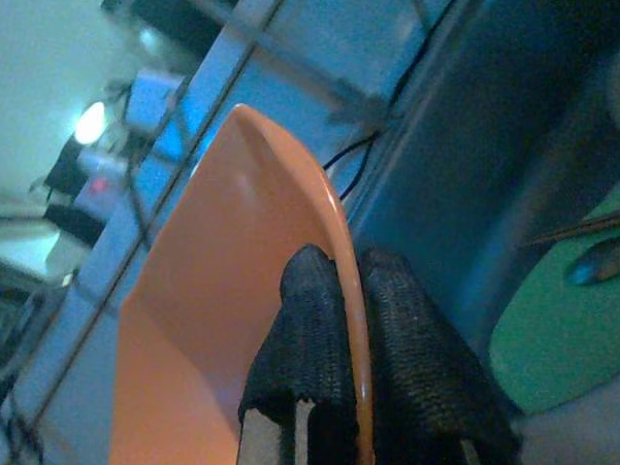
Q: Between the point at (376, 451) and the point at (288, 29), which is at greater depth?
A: point at (288, 29)
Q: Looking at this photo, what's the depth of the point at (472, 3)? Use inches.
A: 18.9
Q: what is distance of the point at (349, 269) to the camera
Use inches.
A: 3.1
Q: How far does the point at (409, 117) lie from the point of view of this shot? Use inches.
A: 19.3
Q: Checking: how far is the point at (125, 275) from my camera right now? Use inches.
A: 19.7
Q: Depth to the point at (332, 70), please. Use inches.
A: 21.2
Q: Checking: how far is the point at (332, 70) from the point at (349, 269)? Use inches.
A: 20.0
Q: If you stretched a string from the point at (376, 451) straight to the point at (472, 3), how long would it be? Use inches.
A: 21.5
